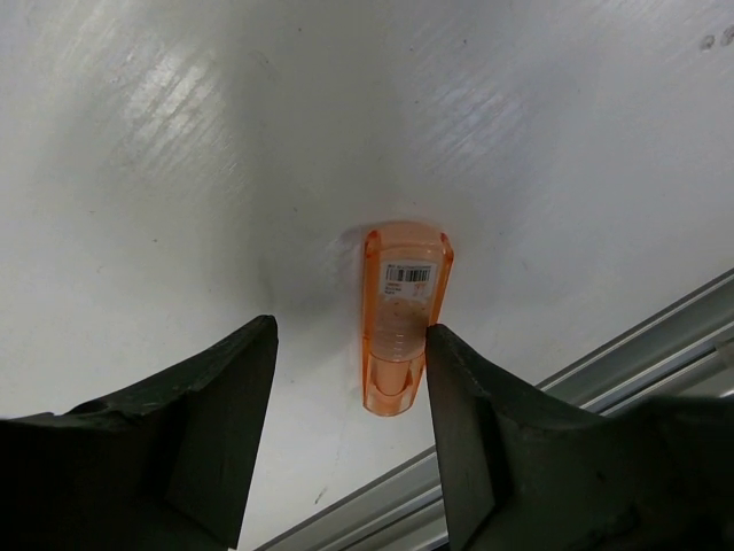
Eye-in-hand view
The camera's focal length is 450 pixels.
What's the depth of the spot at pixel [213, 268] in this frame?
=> 14.4 centimeters
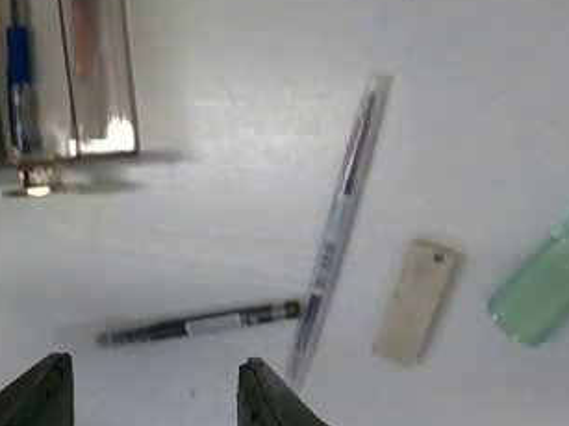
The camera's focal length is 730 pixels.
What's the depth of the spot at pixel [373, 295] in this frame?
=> 34.3 centimeters
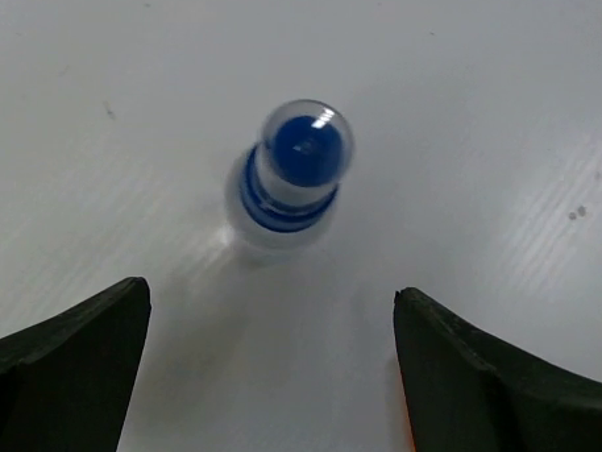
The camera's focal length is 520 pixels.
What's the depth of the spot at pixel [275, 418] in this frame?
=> 21.0 centimeters
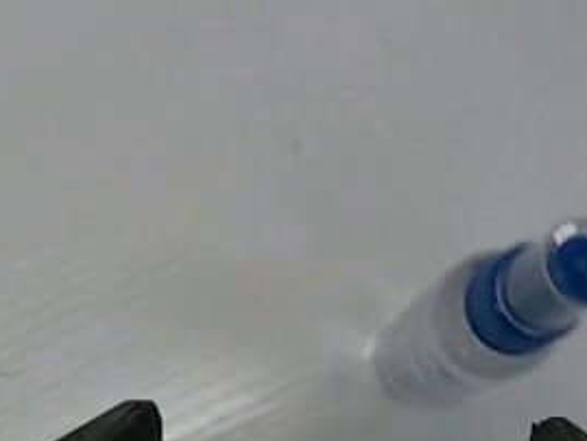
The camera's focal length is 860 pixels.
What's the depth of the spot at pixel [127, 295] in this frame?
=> 27.2 centimeters
